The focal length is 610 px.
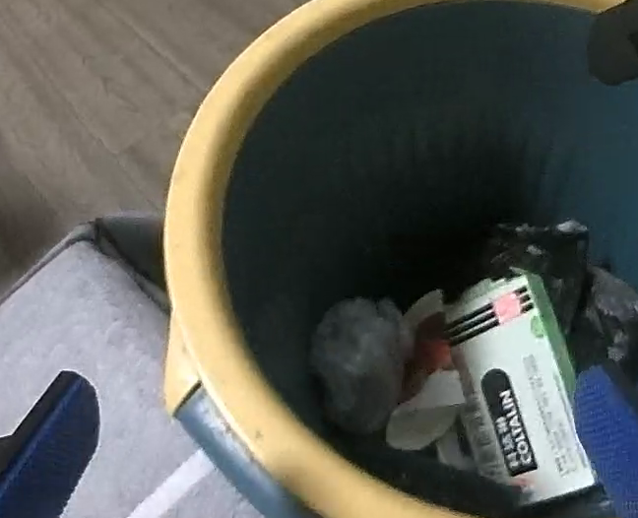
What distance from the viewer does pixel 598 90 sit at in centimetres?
27.7

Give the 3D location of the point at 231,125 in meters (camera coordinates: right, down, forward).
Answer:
(-0.033, -0.050, 0.222)

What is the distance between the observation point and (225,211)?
0.700ft

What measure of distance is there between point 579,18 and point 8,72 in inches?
27.53

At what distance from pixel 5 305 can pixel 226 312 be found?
113 mm

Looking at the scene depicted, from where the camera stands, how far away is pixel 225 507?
0.180 metres

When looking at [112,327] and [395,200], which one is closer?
[112,327]

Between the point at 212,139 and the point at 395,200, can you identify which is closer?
the point at 212,139

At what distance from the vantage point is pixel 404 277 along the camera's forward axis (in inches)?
14.99

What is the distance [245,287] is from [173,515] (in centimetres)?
8.6

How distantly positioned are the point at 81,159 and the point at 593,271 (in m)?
0.494

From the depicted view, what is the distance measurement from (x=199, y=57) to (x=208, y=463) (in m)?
0.551

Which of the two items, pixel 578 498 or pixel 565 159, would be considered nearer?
pixel 578 498

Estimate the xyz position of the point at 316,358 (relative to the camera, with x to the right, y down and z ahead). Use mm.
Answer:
(-2, 56, 333)

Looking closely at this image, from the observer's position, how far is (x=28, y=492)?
8.2cm

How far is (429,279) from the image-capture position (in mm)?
383

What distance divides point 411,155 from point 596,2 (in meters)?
0.128

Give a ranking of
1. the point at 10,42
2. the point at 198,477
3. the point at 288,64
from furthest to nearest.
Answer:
1. the point at 10,42
2. the point at 288,64
3. the point at 198,477

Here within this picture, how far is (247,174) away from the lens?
23.1 centimetres

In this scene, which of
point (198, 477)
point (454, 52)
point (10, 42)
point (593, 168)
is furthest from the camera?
point (10, 42)

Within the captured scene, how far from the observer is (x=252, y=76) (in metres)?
0.231

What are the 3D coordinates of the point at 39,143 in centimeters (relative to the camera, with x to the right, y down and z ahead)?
(-30.9, -12.2, 60.9)

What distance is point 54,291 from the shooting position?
22.9 centimetres
